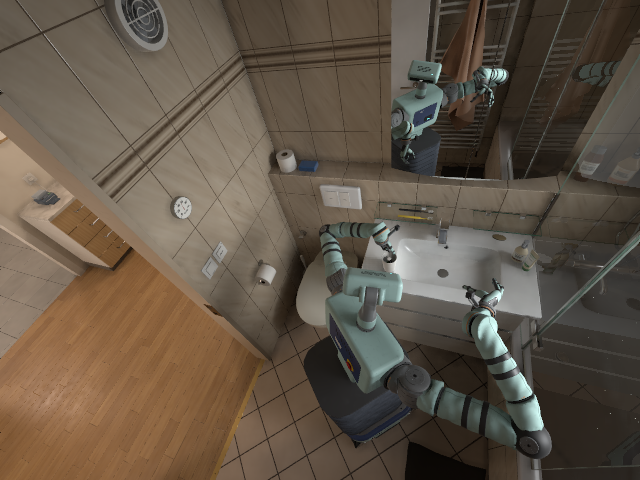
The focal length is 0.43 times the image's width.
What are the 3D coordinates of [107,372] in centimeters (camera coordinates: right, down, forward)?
(-177.0, 110.3, 240.1)

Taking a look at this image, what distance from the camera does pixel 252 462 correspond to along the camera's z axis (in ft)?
5.98

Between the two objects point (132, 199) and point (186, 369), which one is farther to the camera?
point (186, 369)

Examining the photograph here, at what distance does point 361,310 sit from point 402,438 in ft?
4.29

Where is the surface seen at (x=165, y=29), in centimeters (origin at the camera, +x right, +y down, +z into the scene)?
(-54.0, -73.6, 100.8)

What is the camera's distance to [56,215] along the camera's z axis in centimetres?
251.9

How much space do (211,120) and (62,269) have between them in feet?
10.80

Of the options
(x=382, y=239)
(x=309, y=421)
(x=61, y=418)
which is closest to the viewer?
(x=382, y=239)

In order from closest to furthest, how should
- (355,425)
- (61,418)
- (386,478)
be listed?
1. (355,425)
2. (386,478)
3. (61,418)

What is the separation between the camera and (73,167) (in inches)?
32.84

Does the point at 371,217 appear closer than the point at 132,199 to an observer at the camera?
No

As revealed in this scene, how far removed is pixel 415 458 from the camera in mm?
1679

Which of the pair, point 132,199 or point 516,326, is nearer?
point 132,199

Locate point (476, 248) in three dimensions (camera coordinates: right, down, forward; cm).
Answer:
(85.6, 4.7, 157.7)

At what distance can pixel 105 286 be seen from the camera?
302.2 cm

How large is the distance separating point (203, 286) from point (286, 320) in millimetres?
1103

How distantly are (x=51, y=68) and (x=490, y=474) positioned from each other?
8.200ft

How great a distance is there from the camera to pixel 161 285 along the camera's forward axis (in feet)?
9.47

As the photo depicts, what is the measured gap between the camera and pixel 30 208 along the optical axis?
263.6 cm

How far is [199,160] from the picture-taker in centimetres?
129.1

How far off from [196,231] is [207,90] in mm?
631

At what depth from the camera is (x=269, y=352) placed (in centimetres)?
219.7

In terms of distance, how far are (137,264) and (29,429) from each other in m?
1.53
